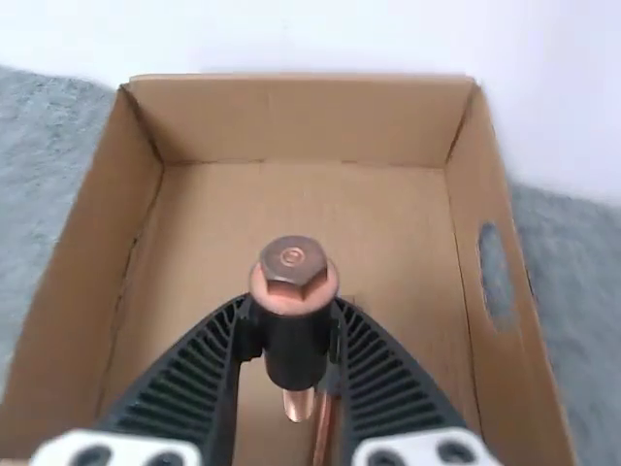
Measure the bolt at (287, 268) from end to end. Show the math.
Physical size ≈ 1.7 cm
Edge pixels: (261, 268), (327, 268)
Size in pixels = 327 - 261 = 66 px
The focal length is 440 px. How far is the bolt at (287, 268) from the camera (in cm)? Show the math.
Distance from the camera = focal length × physical size / size in pixels = 440 × 1.7 / 66 = 11.3 cm
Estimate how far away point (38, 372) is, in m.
0.171
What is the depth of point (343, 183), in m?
0.285
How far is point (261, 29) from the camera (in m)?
0.244
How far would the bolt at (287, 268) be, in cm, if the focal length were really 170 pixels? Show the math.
Distance from the camera = focal length × physical size / size in pixels = 170 × 1.7 / 66 = 4.4 cm
